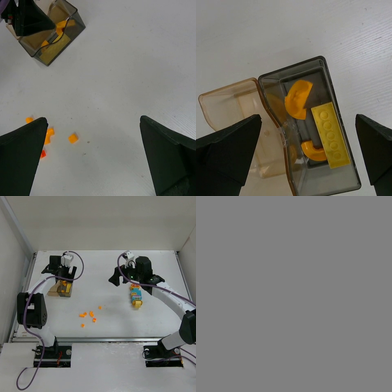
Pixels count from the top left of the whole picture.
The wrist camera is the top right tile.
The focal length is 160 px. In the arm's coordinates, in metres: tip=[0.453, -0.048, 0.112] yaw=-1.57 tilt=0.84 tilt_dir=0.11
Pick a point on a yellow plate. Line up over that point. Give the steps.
Yellow plate: at (330, 134)
Spot straight below the gripper: (315, 108)
Offset right in the image: about 0.022 m
Offset up in the image: about -0.038 m
Image right, in the arm's axes = (cos(yaw), sin(yaw)) = (cos(-1.57), sin(-1.57)) = (0.001, -1.000)
Image up, in the arm's axes = (-sin(yaw), cos(yaw)) = (1.000, 0.001)
Move = offset right * image right + offset up * image up = 0.022 * (0.001, -1.000) + (-0.038) * (1.000, 0.001) = (-0.038, -0.022) m
Goal = tip + move = (0.453, -0.048) + (-0.038, -0.022) = (0.415, -0.070) m
Length of the move = sqrt((-0.038)^2 + (-0.022)^2) = 0.044 m
Lined up before the move (within 0.02 m)? 0.044 >= 0.02, so no
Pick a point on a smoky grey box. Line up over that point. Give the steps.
Smoky grey box: at (345, 171)
Spot straight below the gripper: (315, 108)
Offset right in the image: about 0.042 m
Offset up in the image: about -0.086 m
Image right, in the arm's axes = (cos(yaw), sin(yaw)) = (cos(-1.57), sin(-1.57)) = (0.001, -1.000)
Image up, in the arm's axes = (-sin(yaw), cos(yaw)) = (1.000, 0.001)
Move = offset right * image right + offset up * image up = 0.042 * (0.001, -1.000) + (-0.086) * (1.000, 0.001) = (-0.086, -0.042) m
Goal = tip + move = (0.453, -0.048) + (-0.086, -0.042) = (0.367, -0.090) m
Length of the move = sqrt((-0.086)^2 + (-0.042)^2) = 0.096 m
Lined up before the move (within 0.02 m)? 0.096 >= 0.02, so no
